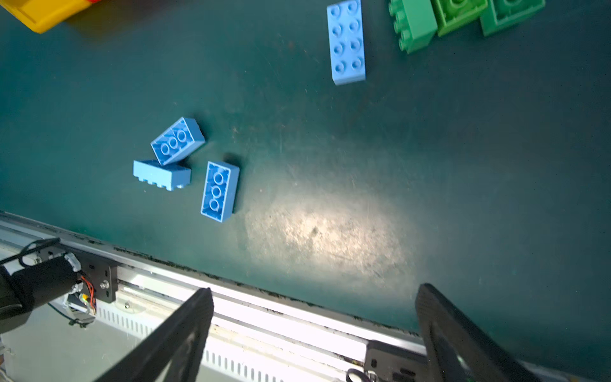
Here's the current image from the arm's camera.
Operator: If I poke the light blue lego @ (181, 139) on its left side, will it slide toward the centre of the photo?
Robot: Yes
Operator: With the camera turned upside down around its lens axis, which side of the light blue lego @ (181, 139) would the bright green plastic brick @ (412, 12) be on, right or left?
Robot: Left
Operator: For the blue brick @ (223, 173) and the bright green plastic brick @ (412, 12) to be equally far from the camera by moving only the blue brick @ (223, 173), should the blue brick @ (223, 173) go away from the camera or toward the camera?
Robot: Toward the camera
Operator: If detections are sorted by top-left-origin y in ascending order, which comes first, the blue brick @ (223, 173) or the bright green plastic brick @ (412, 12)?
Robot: The bright green plastic brick
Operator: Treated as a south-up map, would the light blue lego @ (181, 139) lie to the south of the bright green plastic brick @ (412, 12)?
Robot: No
